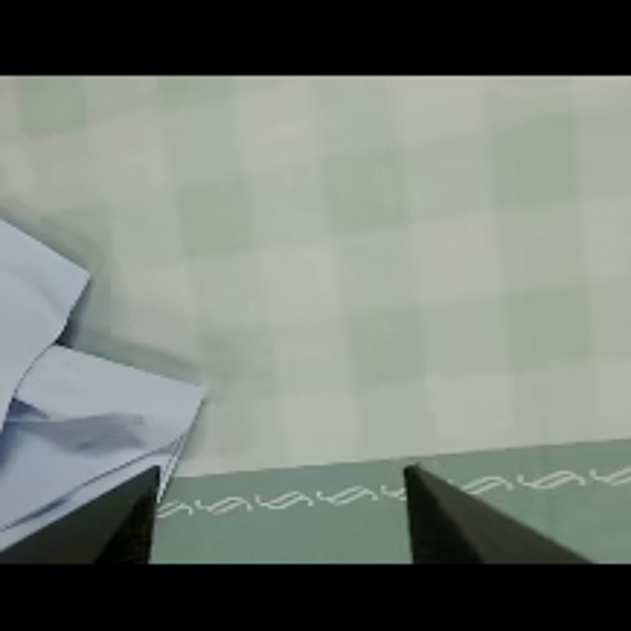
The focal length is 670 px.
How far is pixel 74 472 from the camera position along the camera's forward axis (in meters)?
0.39

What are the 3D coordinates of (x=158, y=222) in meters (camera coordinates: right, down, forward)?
(-0.088, -0.052, 0.372)

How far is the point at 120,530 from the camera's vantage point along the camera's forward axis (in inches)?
5.95

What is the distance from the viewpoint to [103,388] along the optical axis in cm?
38.6

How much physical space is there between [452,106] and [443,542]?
0.822 feet

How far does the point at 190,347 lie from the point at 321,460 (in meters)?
0.10

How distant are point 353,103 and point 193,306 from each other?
0.14 meters

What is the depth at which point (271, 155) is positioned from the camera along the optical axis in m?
0.36

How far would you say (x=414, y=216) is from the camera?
0.36 m

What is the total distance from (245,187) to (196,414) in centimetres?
13.2

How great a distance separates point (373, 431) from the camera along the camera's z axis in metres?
0.37

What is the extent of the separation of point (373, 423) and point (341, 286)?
7.8 cm

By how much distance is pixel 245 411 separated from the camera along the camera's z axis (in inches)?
14.86

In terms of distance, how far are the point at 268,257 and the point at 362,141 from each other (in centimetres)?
7.8

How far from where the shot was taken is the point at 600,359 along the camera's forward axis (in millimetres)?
351

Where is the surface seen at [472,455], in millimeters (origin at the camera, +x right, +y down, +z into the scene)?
(85, 76, 364)

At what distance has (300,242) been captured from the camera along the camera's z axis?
0.36m

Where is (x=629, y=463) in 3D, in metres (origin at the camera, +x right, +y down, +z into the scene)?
(0.163, 0.077, 0.354)
